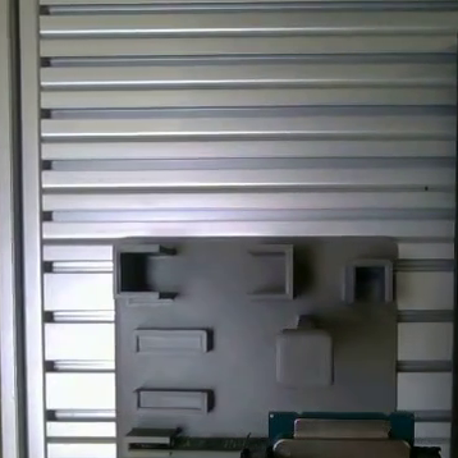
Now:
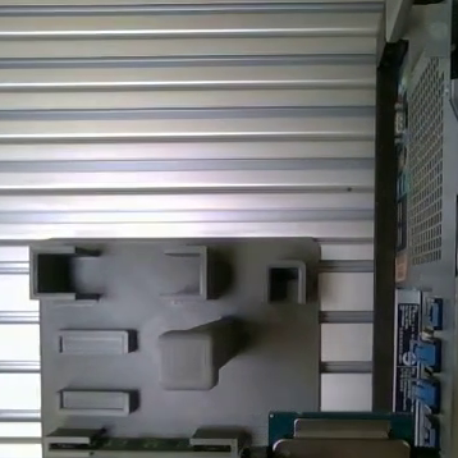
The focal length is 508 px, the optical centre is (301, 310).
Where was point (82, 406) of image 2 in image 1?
[159, 405]
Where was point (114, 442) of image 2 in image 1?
[192, 441]
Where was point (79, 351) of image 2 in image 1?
[157, 350]
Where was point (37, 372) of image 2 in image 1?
[112, 372]
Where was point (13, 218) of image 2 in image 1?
[87, 216]
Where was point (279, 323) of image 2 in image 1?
[357, 322]
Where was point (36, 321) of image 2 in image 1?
[111, 320]
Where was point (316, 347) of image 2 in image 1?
[393, 346]
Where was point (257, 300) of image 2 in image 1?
[337, 298]
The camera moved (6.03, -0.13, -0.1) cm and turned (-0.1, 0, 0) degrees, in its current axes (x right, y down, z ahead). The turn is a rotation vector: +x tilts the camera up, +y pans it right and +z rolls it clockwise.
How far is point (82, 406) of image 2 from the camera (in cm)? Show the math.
Same point in image 1: (159, 405)
Lens distortion: small
Without the rotation = (159, 405) rotated by (0.1, 0, 0) degrees = (159, 404)
Parallax in x = 159 − 82 = 77 px
Pixels from centre = 159 − 301 = -142 px
Depth = (focal length × move right − pixels from centre × move ahead) ÷ parallax = (508 × 6.03 − (-142) × (-0.1)) ÷ 77 = (3063.24 − 14.2) ÷ 77 = 3049.04 ÷ 77 = 39.6 cm
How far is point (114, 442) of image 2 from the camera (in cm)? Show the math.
Same point in image 1: (192, 441)
Lens distortion: small
Without the rotation = (192, 441) rotated by (0.1, 0, 0) degrees = (192, 440)
Parallax in x = 192 − 114 = 78 px
Pixels from centre = 192 − 301 = -109 px
Depth = (focal length × move right − pixels from centre × move ahead) ÷ parallax = (508 × 6.03 − (-109) × (-0.1)) ÷ 78 = (3063.24 − 10.9) ÷ 78 = 3052.34 ÷ 78 = 39.1 cm
